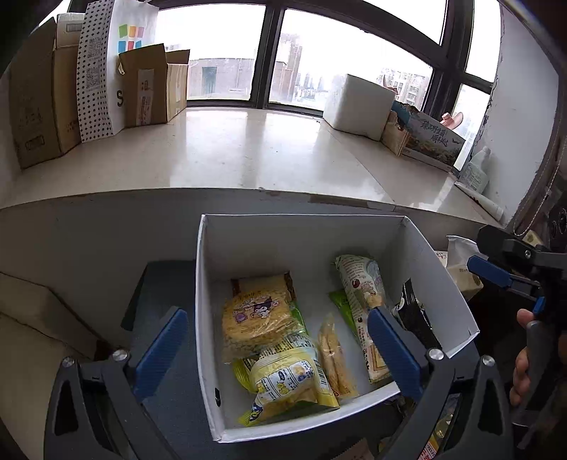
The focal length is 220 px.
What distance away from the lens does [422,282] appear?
0.260 m

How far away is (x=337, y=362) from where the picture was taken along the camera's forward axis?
0.618 ft

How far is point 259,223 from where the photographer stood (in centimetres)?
24.2

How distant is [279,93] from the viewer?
2.074ft

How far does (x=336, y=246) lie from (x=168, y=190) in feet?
0.759

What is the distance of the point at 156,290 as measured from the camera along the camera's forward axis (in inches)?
10.82

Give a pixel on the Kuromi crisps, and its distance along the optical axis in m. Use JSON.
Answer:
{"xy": [255, 321], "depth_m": 0.214}

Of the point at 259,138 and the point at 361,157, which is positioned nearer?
the point at 259,138

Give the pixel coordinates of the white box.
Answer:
[205, 283]

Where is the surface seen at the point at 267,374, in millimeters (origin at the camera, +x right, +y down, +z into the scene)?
(-10, 109, 160)

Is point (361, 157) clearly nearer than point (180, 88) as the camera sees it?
Yes

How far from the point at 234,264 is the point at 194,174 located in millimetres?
131

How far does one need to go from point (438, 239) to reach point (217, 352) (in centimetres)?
45.0

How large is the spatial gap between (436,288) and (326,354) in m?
0.179

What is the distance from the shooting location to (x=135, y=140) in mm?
335

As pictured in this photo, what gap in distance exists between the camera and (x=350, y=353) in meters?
0.249

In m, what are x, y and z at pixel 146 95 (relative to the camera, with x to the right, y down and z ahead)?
(-0.320, -0.359, 0.355)

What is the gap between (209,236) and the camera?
0.781 feet

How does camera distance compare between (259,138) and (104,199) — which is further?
(259,138)
